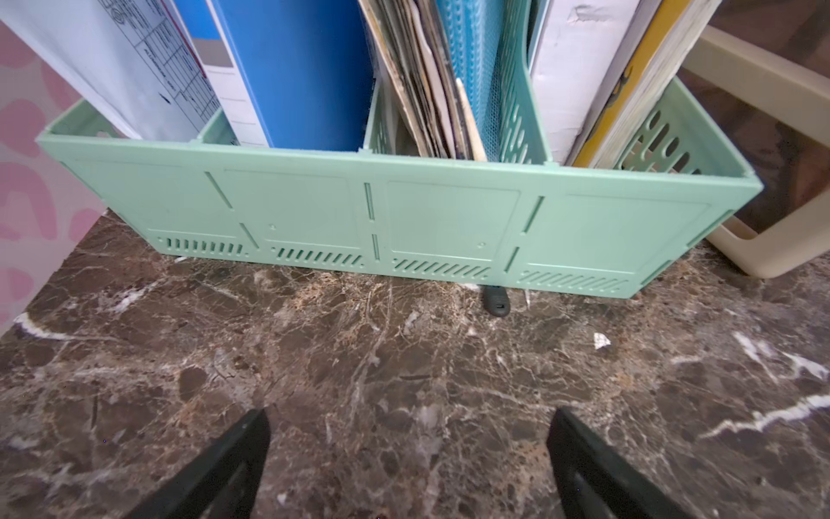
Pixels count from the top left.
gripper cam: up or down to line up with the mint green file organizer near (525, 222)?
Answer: Up
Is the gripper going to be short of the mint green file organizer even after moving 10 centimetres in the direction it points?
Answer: No
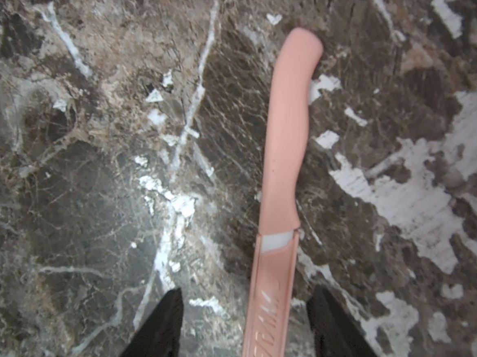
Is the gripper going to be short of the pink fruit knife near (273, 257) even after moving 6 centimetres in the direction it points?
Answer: No
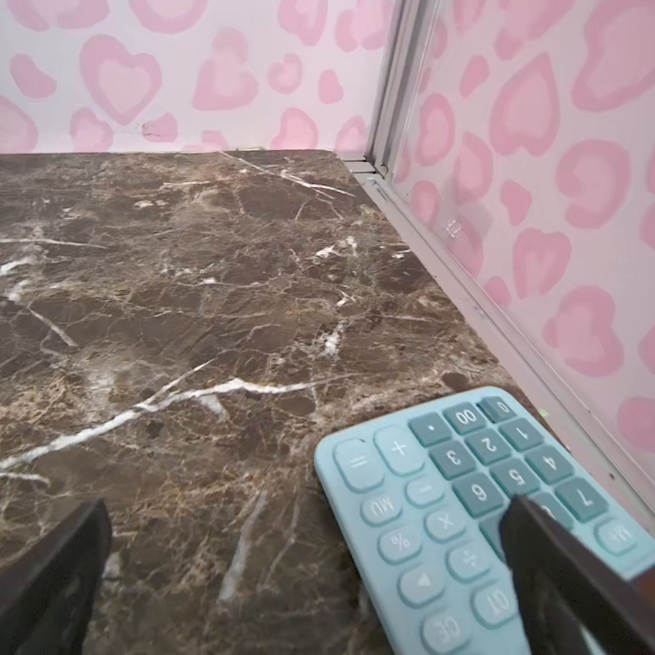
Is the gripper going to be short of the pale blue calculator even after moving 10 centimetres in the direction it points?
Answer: No
